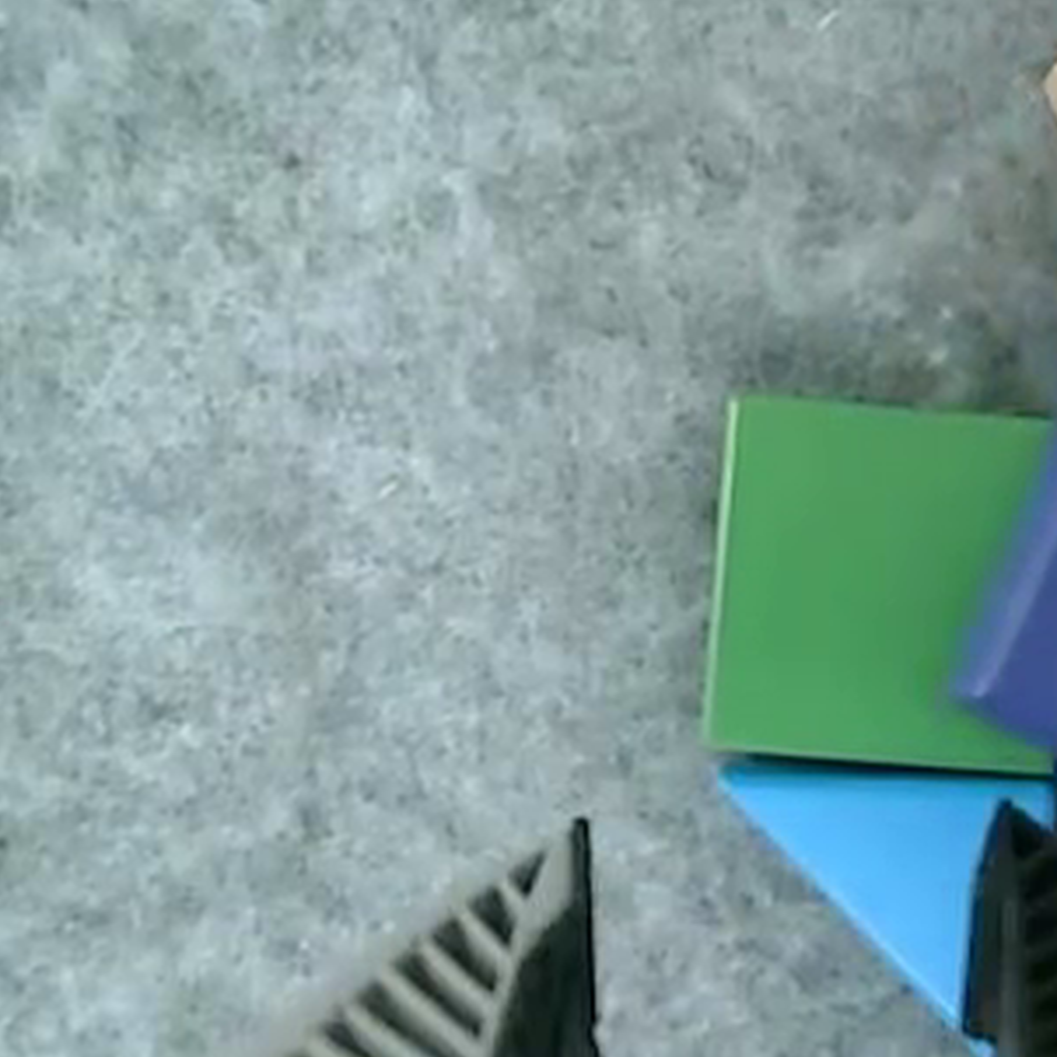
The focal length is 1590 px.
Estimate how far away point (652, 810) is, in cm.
16.7
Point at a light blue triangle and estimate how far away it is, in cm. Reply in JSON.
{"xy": [887, 845], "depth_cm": 15.5}
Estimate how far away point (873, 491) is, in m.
0.154
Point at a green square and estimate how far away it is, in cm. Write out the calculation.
Location: (869, 516)
Edge pixels: (874, 760), (903, 411)
Size in pixels = √((903 − 874)² + (760 − 411)²) = 350 px
Real size ≈ 3.4 cm
Distance = focal length × real size / size in pixels = 1590 × 3.4 / 350 = 15.4 cm
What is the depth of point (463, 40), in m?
0.171
